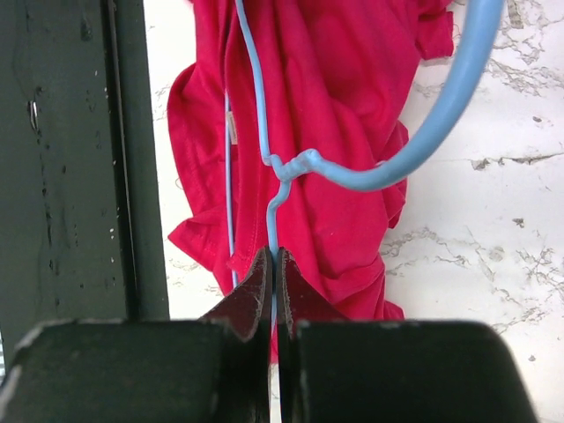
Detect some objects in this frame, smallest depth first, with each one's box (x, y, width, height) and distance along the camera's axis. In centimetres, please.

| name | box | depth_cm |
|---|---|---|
| red cloth | [168, 0, 285, 320] | 23.4 |
| black metal frame | [0, 0, 168, 363] | 29.4 |

